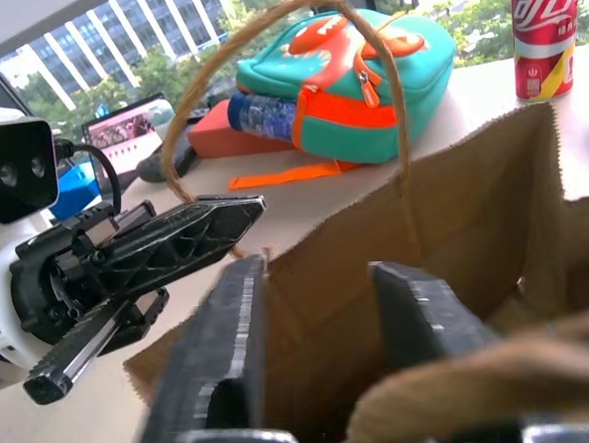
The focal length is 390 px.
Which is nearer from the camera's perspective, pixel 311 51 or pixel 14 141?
pixel 14 141

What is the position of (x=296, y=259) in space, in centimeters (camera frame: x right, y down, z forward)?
(0.1, 1.5, 15.6)

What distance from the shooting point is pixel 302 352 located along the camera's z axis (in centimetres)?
17.9

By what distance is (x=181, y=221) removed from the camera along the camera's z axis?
0.162 metres

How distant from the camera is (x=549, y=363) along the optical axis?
0.205 feet

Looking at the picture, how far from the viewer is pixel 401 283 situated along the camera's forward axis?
86 mm

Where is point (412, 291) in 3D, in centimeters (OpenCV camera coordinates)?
(2.4, 1.5, 8.1)

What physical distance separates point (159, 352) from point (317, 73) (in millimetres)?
349

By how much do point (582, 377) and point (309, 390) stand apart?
0.149 meters

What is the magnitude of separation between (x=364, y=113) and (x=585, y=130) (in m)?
0.209

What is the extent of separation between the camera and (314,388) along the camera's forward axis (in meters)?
0.193

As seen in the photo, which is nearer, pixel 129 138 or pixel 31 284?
pixel 31 284

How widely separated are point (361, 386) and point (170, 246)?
0.382ft

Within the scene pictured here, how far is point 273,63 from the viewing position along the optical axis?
0.471m

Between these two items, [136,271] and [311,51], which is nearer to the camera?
[136,271]

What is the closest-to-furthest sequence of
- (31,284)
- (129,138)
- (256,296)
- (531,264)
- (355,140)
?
(256,296) < (31,284) < (531,264) < (355,140) < (129,138)

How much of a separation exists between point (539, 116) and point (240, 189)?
395 mm

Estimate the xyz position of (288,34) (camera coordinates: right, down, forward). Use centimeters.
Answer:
(-0.9, -24.9, 52.0)

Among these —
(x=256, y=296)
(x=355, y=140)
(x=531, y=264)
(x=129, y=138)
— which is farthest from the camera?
(x=129, y=138)

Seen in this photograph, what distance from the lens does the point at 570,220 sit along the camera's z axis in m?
0.177

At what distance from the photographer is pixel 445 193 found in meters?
0.177

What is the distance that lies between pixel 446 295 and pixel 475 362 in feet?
0.057

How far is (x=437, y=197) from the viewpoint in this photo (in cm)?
17.7
